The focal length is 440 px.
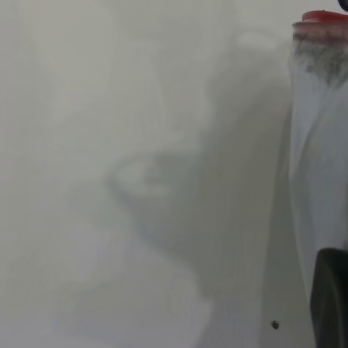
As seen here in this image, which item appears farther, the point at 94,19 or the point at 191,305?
the point at 94,19

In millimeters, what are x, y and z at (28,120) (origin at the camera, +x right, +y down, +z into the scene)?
(-115, -43, 358)

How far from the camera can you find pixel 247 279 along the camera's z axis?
276 mm

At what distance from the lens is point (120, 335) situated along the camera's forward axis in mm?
254

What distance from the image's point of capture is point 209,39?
42.5 centimetres

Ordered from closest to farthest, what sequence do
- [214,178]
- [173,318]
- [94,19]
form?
[173,318] < [214,178] < [94,19]

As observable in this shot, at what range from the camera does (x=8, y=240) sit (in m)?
0.292

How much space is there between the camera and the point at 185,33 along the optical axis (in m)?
0.431

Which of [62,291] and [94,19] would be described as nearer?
[62,291]

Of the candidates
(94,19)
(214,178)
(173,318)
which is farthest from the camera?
(94,19)

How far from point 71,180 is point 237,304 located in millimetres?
145

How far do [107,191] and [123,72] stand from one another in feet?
0.425

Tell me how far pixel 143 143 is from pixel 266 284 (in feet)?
0.462

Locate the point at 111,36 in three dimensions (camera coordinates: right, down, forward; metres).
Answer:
(-0.059, -0.130, 0.426)

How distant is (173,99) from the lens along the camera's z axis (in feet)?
1.229

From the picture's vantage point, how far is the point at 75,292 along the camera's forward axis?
0.270 meters

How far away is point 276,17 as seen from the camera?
448mm

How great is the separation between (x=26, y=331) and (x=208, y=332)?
0.340ft

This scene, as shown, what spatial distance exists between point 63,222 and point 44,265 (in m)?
0.032

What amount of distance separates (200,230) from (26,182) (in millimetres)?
129

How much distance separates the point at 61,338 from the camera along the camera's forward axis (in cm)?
25.4

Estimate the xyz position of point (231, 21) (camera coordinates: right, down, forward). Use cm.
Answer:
(5.7, -15.2, 44.4)
